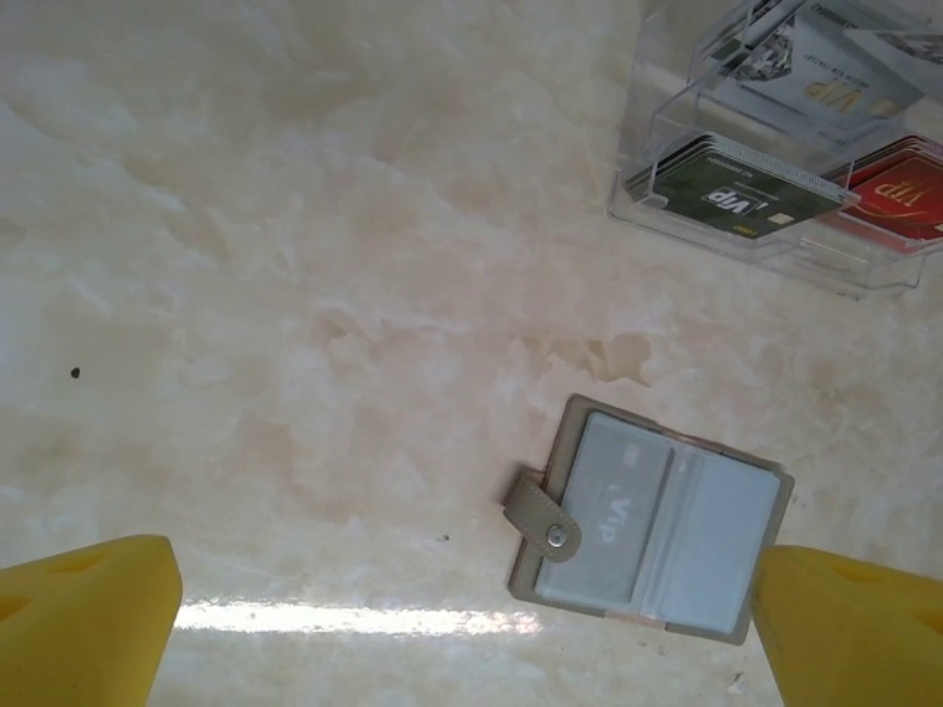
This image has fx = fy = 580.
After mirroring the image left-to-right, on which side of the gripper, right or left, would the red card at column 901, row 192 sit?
left

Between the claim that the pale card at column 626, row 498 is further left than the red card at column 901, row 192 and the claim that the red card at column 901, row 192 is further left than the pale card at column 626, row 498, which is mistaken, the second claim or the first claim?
the second claim

